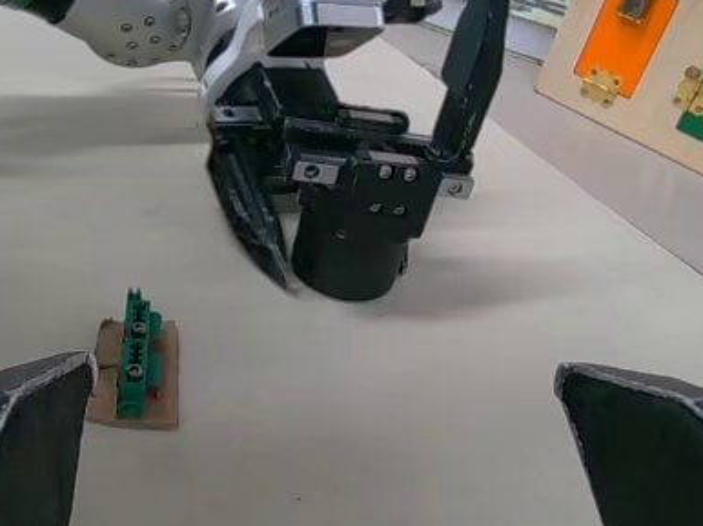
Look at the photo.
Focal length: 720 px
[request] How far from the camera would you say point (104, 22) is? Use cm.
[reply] It's roughly 32.7 cm from the lens.
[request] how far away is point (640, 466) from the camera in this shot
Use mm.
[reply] 87 mm or so.
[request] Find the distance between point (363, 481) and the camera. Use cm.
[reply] Approximately 22.3 cm.
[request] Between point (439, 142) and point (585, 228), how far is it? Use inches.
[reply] The distance is about 6.7 in.
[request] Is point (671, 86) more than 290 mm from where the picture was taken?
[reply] yes
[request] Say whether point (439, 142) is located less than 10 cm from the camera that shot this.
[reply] no
